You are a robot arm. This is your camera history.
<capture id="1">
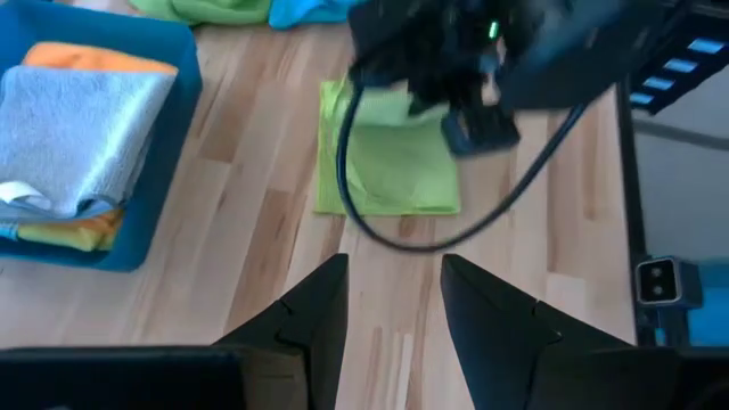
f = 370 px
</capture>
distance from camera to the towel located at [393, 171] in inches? 16.2
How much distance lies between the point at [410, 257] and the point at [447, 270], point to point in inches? 11.0
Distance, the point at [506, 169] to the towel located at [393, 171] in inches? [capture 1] 5.2
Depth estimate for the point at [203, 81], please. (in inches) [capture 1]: 16.8
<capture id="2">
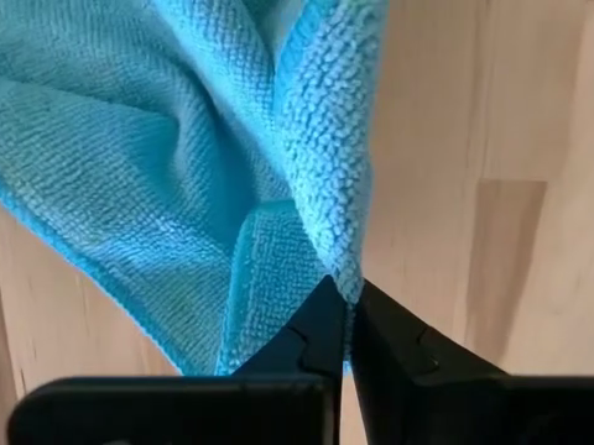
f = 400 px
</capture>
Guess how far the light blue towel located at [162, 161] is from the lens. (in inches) 5.5
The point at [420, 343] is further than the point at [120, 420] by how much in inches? 1.2
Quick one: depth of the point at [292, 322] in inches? 3.0
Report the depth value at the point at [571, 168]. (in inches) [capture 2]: 6.3
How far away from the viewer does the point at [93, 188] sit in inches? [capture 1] 11.2
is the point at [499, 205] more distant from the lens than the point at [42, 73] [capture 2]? Yep
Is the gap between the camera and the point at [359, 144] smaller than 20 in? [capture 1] Yep
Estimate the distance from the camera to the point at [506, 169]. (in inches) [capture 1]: 16.8
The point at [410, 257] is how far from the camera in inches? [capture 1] 14.9
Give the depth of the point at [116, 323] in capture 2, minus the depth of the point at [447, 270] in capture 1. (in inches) 2.1
